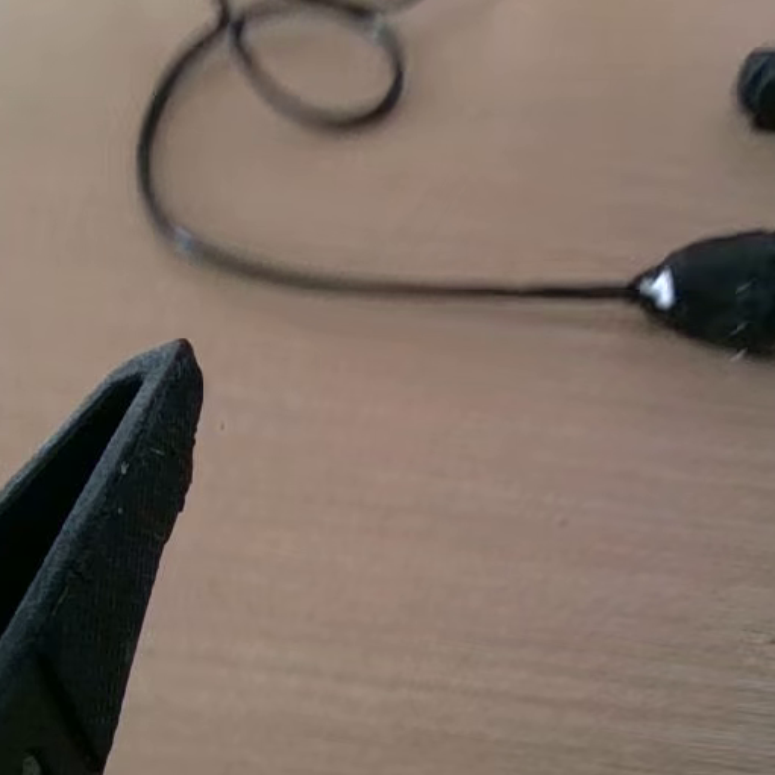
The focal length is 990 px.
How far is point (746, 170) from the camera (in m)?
0.309
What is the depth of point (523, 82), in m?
0.325
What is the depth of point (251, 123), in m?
0.300
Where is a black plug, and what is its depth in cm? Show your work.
Pixel: (733, 287)
Opposite edges: (703, 340), (762, 231)
Apparent span = √((762 - 703)² + (340 - 231)²) = 124 px
Real span ≈ 3.1 cm
Depth = focal length × real span / apparent span = 990 × 3.1 / 124 = 24.8 cm
